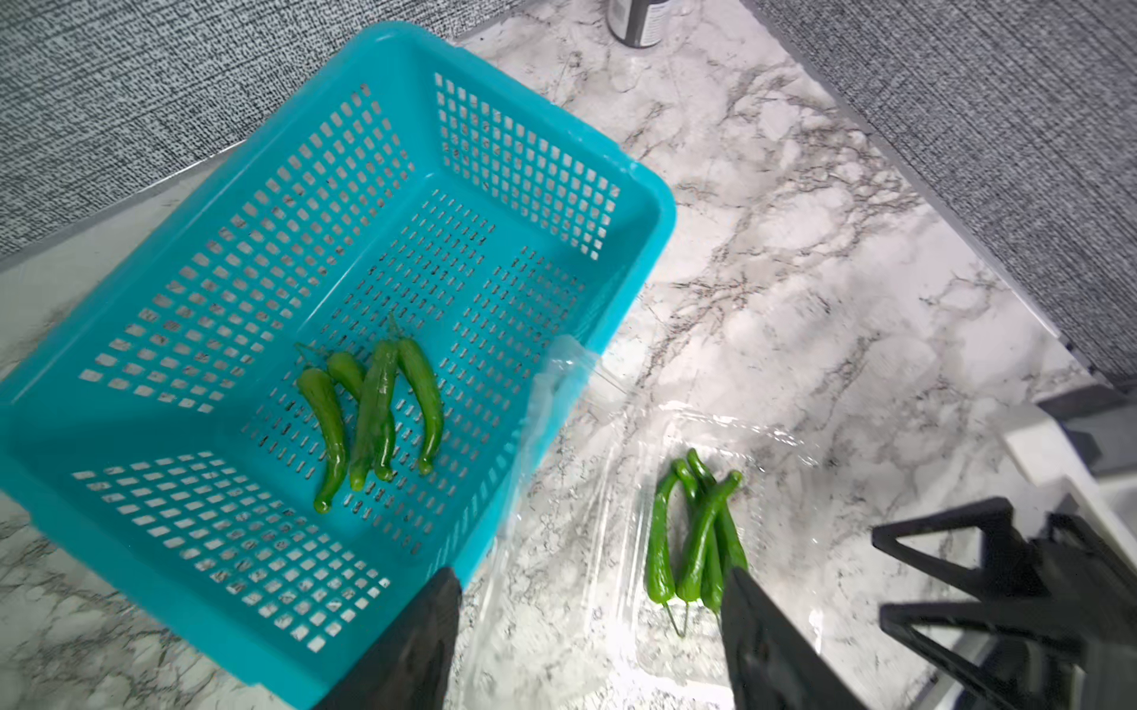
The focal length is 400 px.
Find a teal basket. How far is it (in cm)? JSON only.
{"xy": [420, 196], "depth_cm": 36.8}
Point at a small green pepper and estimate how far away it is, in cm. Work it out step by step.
Pixel: (412, 358)
Endpoints: (412, 339), (434, 456)
Apparent size = √((434 - 412)² + (456 - 339)²) = 119 px
Physical size ≈ 8.9 cm
Depth = focal length · physical size / apparent size = 400 · 8.9 / 119 = 29.9 cm
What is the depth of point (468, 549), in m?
0.210
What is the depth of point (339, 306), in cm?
33.9
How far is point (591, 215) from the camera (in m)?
0.320
